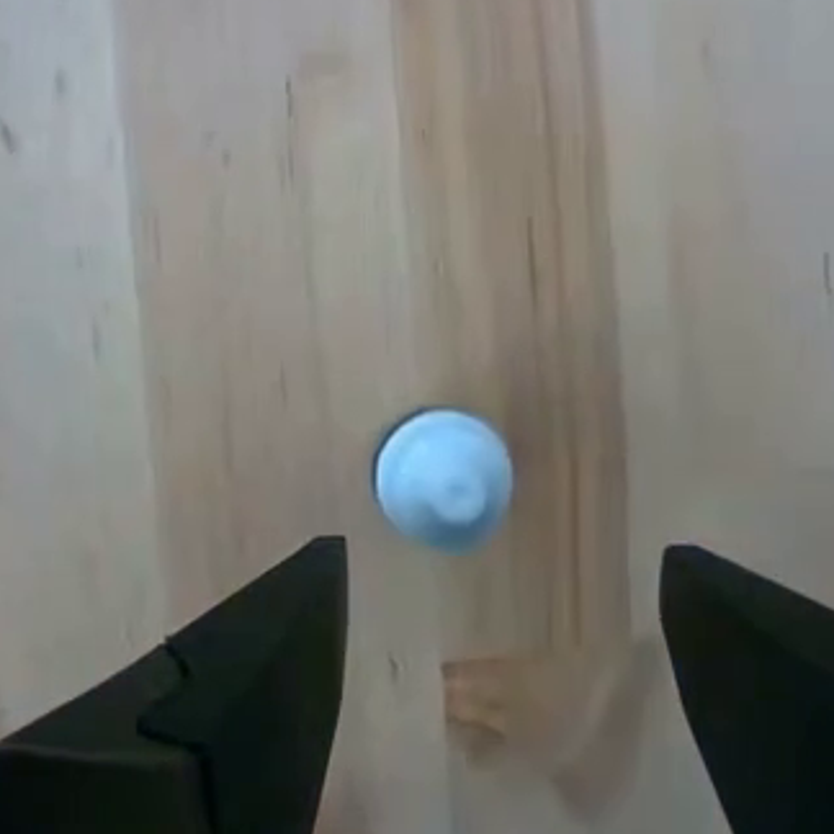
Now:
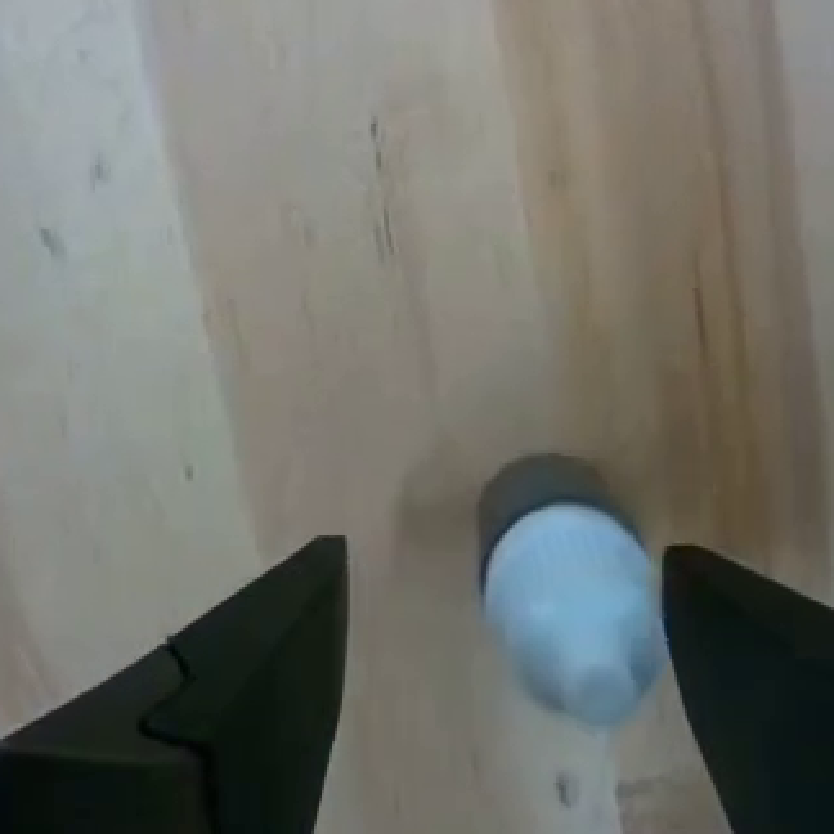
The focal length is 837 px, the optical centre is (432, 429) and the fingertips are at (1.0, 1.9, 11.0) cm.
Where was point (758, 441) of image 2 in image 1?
[574, 384]
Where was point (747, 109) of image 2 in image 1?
[572, 95]
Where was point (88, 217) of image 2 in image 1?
[45, 122]
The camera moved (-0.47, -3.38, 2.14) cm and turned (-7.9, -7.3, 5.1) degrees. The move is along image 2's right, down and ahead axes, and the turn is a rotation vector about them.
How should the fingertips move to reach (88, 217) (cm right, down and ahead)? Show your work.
In image 1: (45, 122)
Lens distortion: small
Corrected for the turn = (45, 122) rotated by (7.9, 7.3, -5.1) degrees = (119, 36)
Shift in y = 36 − 217 = -181 px
Pixels from centre = 36 − 429 = -393 px
Depth = (focal length × move down − pixels from centre × move ahead) ÷ shift = (837 × (-3.38) − (-393) × 2.14) ÷ (-181) = (-2829.06 − (-841.02)) ÷ (-181) = -1988.04 ÷ (-181) = 11.0 cm
Right of the camera = (x − centre x) × depth ÷ focal length = (88 − 432) × 11.0 ÷ 837 = -4.5 cm
Down from the camera = (y − centre y) × depth ÷ focal length = (217 − 429) × 11.0 ÷ 837 = -2.8 cm
Offset = (right, down, depth) − fingertips = (-4.5, -2.8, 11.0) − (1.0, 1.9, 11.0) = (-5.5, -4.7, 0.0) cm
If I closed now, would that point be between the fingertips? no
